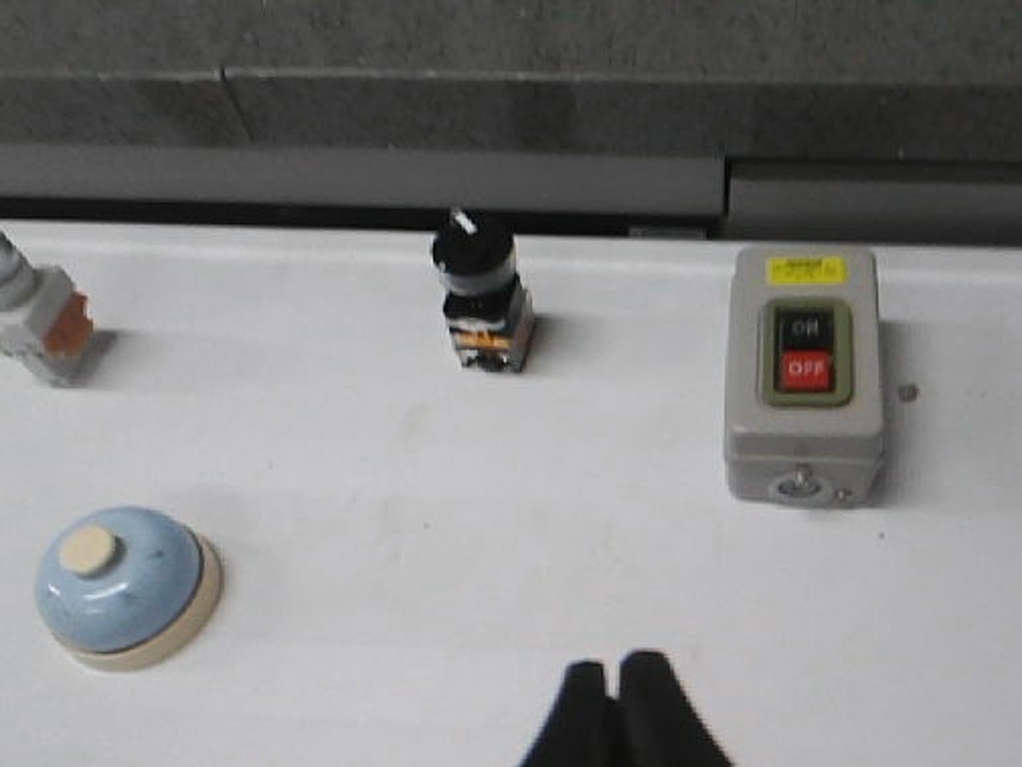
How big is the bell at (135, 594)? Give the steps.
True span ≈ 6.0 cm
Edges: (69, 528), (185, 644)
Span in the image = sqrt((185 - 69)^2 + (644 - 528)^2) = 164 px
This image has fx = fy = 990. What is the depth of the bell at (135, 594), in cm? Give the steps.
Depth = focal length * true span / span in the image = 990 * 6.0 / 164 = 36.2 cm
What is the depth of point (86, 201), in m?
0.538
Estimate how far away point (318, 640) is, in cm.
38.6
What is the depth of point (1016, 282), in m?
0.462
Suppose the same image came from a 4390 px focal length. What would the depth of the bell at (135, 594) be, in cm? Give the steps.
Depth = focal length * true span / span in the image = 4390 * 6.0 / 164 = 160.6 cm
